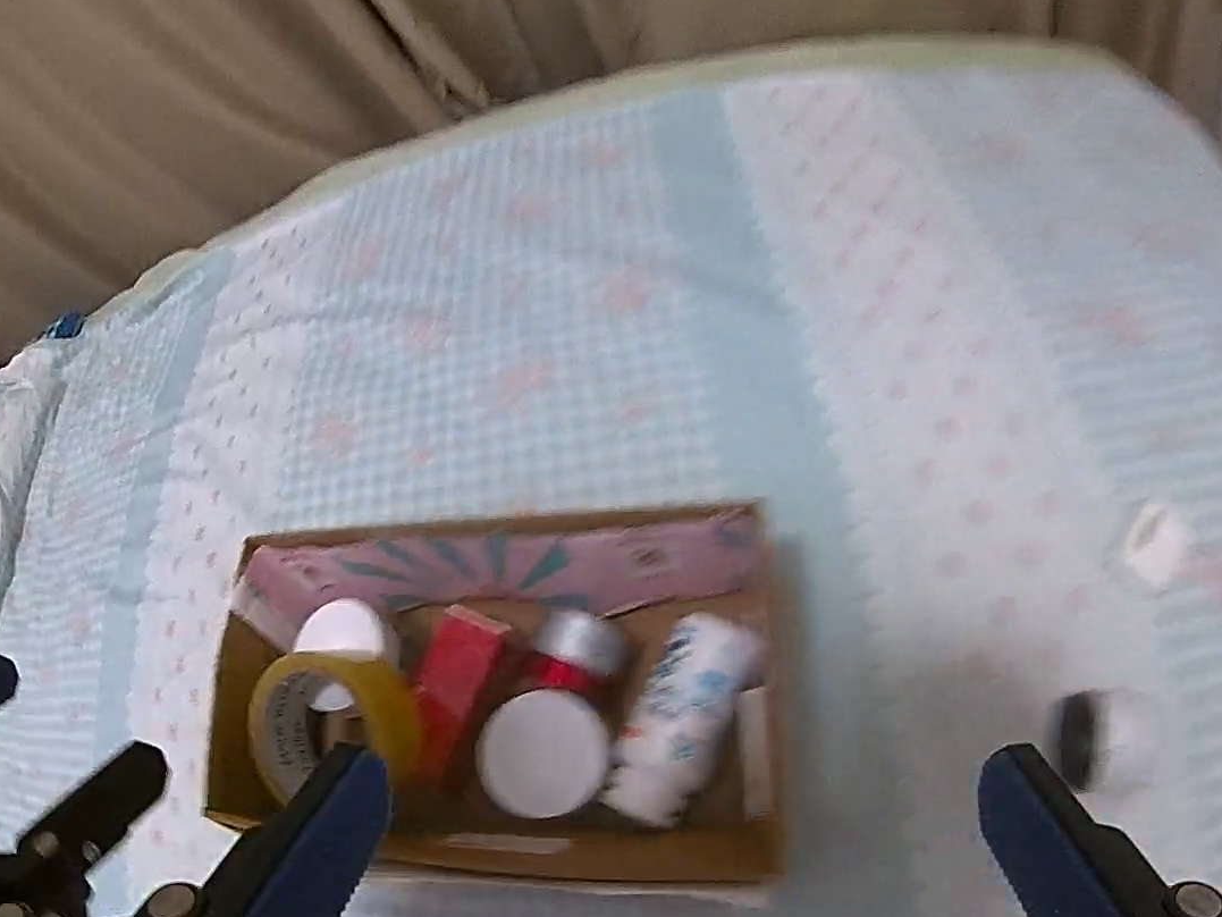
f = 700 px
Operator: In the real world, how wide is the white bottle at [668, 742], in cm? Roughly is fine. Spell it out.
Robot: four centimetres
Operator: how far is it the cardboard box at [732, 835] to the white bottle at [668, 742]
Measure in cm. Roughly is fine. Spell it out.
Robot: five centimetres
Operator: What's the biggest dimension of the white bottle at [668, 742], in cm? Roughly is fine. Spell it out.
Robot: eleven centimetres
